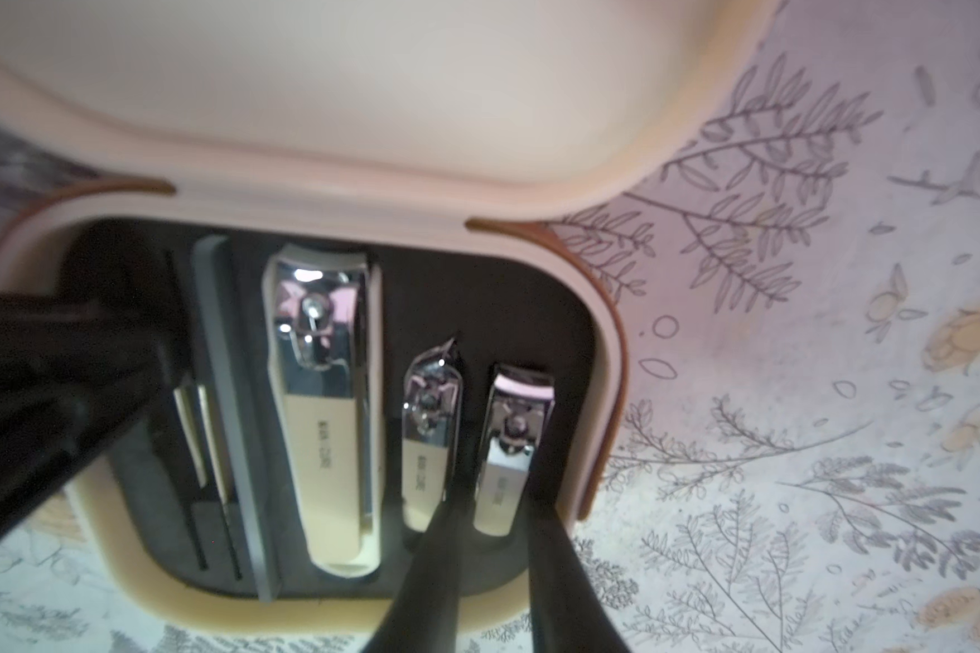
<question>Pulling the nail clipper set case @ 312,294 to centre it in the picture: is the leading edge its left or right side?</question>
<answer>Right</answer>
<question>Suppose the planner mirrors the frame horizontally. Which side, left or right, holds the nail clipper set case @ 312,294?</question>
<answer>Right</answer>
